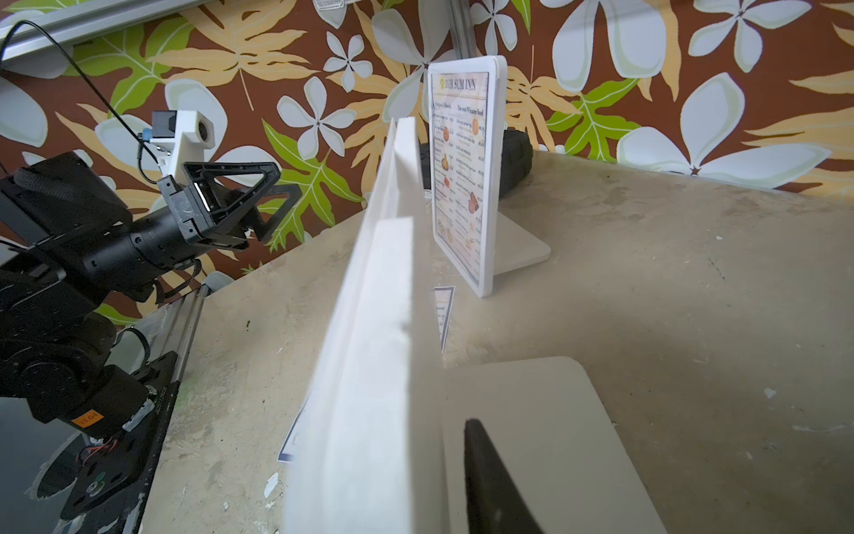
left or right the menu located at (458, 103) ... right
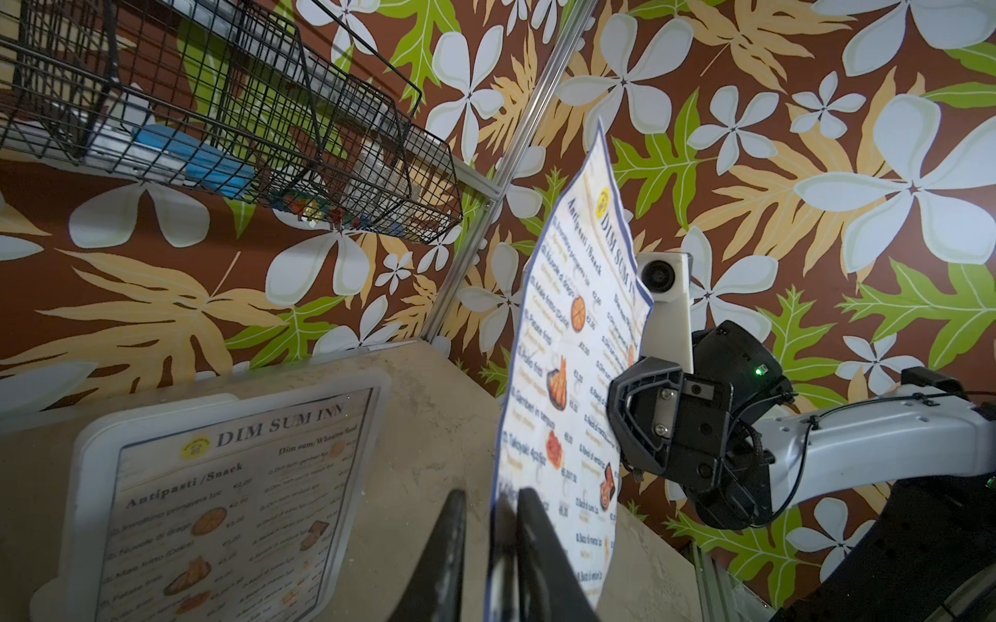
left or right the menu located at (226, 508) ... left
